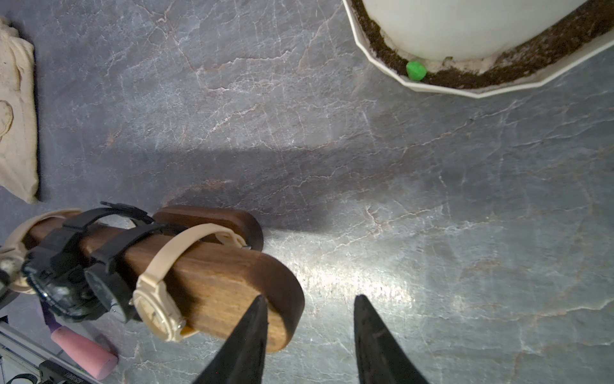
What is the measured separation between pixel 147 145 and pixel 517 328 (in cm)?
35.8

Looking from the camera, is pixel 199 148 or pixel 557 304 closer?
pixel 557 304

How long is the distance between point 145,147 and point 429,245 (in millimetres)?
297

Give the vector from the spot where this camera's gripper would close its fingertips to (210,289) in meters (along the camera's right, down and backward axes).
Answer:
(-0.056, 0.003, -0.026)

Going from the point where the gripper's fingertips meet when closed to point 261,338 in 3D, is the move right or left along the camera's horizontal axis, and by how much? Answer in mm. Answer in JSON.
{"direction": "left", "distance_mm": 20}

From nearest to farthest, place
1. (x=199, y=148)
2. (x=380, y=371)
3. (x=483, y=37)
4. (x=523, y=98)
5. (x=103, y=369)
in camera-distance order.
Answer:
1. (x=380, y=371)
2. (x=483, y=37)
3. (x=523, y=98)
4. (x=199, y=148)
5. (x=103, y=369)

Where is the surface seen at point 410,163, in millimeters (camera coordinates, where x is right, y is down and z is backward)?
(71, -15, -151)

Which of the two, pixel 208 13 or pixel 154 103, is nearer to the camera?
pixel 208 13

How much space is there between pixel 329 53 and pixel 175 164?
0.186 m

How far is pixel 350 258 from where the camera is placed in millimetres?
173

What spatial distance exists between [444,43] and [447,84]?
0.090ft

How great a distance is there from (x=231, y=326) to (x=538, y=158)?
0.201 meters

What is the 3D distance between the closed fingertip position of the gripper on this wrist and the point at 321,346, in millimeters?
125

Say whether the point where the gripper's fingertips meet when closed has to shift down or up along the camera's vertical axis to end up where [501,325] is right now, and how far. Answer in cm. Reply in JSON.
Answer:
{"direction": "down", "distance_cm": 3.5}

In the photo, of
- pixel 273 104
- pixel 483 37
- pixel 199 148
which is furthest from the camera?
pixel 199 148

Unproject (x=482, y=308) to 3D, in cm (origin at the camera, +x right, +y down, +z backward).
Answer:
(11.7, 7.7, -14.5)

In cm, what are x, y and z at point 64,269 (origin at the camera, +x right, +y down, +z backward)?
(-16.0, 5.0, -14.0)

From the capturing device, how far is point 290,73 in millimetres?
175

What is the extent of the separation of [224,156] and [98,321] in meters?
0.329

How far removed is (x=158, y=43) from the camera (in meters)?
0.222

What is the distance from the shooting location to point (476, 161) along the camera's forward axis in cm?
13.7

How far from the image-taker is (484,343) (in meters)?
0.146

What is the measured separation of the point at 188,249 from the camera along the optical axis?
0.138 meters

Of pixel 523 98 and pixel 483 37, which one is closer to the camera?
pixel 483 37

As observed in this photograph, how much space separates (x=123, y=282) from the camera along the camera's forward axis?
132mm

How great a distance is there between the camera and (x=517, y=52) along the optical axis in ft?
0.398

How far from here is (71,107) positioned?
0.287 meters
